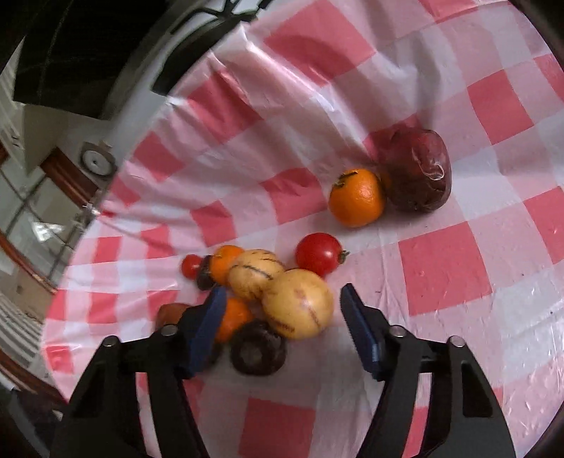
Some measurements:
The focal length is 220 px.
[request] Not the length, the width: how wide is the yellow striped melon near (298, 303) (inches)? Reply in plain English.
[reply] For the yellow striped melon near (298, 303), the width is 1.7 inches.
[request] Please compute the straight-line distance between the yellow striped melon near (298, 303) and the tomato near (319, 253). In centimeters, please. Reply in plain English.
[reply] Between the yellow striped melon near (298, 303) and the tomato near (319, 253), the distance is 4.3 centimeters.
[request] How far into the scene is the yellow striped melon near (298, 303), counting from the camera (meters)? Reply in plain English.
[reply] From the lens, the yellow striped melon near (298, 303) is about 0.117 meters away.
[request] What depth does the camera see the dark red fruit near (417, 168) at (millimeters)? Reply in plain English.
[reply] In this image, the depth of the dark red fruit near (417, 168) is roughly 111 millimeters.
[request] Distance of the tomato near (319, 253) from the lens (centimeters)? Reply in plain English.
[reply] In camera coordinates, the tomato near (319, 253) has a depth of 14.8 centimeters.
